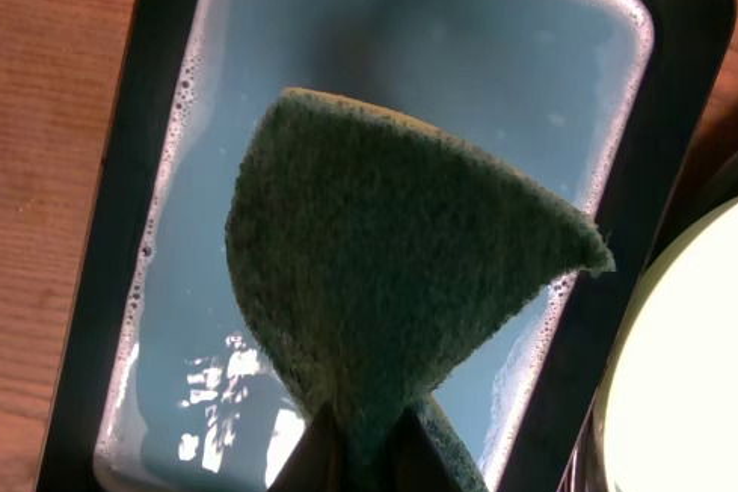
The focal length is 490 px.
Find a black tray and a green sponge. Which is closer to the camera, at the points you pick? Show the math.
Black tray: at (688, 5), depth: about 19.8 cm
Green sponge: at (397, 239), depth: about 8.4 cm
Compare the depths: 8.4 < 19.8
Closer: green sponge
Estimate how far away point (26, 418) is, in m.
0.208
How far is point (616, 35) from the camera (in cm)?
19.8
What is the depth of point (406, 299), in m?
0.084
